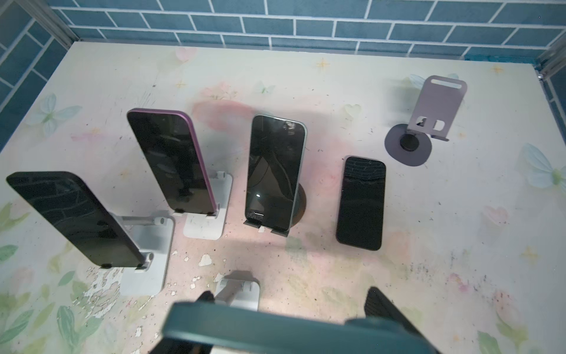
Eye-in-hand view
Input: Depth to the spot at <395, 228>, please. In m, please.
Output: 0.332
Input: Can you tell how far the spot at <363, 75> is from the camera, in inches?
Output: 17.7
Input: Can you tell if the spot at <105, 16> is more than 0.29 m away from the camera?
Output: yes
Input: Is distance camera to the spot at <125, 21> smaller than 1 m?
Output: yes
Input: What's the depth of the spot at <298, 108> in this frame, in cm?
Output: 42.9
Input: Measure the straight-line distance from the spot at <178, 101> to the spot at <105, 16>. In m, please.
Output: 0.370
